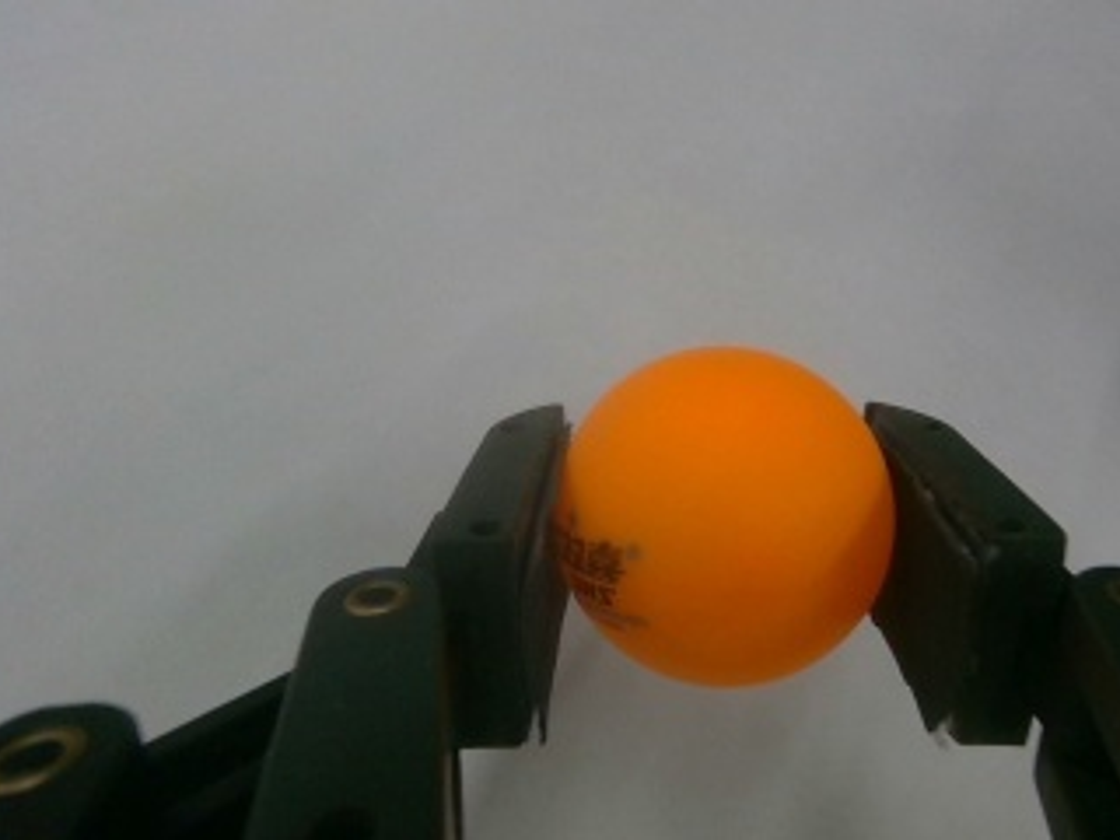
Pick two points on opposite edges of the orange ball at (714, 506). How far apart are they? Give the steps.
True span: about 3.2 cm
Edges: (604, 396), (844, 636)
Apparent span = sqrt((844 - 604)^2 + (636 - 396)^2) = 339 px
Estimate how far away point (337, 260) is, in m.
0.164
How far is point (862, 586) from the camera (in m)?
0.070
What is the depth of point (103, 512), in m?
0.128
